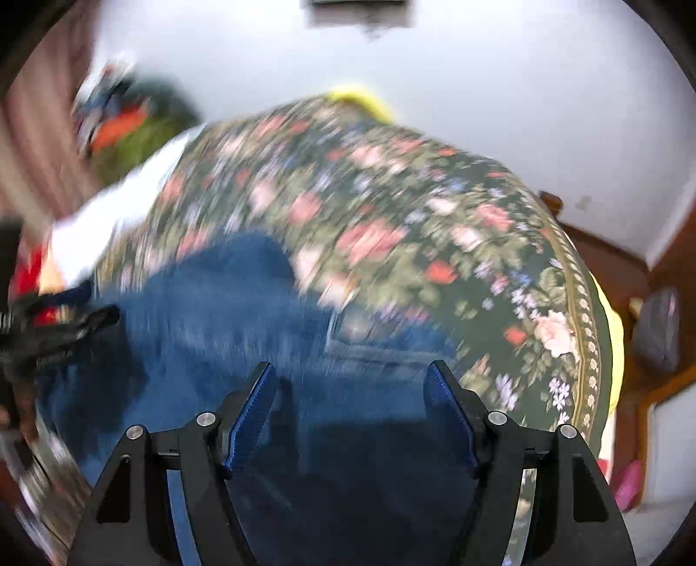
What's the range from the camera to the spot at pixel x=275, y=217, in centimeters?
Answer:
Around 36.7 centimeters.
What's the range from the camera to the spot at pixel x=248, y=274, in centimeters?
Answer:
Around 17.9 centimeters.
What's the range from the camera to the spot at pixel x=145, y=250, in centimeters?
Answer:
Around 31.3 centimeters.
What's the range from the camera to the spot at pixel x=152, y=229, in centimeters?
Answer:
Around 32.7 centimeters.
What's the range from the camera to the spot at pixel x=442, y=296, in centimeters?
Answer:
Around 21.6 centimeters.
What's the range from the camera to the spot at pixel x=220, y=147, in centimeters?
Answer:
Around 41.9 centimeters.
